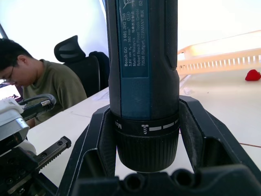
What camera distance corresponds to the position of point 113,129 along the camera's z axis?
0.088 metres

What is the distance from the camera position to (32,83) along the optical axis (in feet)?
3.028

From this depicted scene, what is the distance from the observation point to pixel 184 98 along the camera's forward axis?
87 millimetres

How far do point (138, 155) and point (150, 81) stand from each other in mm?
40

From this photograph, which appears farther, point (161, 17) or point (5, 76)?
point (5, 76)

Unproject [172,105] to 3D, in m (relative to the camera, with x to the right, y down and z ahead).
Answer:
(0.021, 0.004, 0.078)

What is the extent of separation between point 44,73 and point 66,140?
0.866m

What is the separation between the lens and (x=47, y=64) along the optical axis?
92.3 cm

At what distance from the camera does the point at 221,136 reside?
2.38 inches

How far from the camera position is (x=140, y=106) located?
7.5 cm

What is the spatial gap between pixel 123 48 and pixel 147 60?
0.012m

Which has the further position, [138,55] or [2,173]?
[2,173]

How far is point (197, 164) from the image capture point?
0.211 feet

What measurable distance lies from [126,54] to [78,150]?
1.78 inches

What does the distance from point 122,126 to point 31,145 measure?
0.418 feet

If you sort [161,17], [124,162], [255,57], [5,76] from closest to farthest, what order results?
[161,17] < [124,162] < [255,57] < [5,76]

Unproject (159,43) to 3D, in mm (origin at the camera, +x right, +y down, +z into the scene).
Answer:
(12, -23, 68)

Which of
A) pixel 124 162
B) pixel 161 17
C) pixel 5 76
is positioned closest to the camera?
pixel 161 17

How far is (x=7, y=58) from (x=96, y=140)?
992 mm

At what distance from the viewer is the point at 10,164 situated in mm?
118

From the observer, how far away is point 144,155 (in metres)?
0.083

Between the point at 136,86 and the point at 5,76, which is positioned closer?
the point at 136,86

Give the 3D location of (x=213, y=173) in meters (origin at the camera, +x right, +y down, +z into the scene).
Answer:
(0.025, 0.023, 0.048)
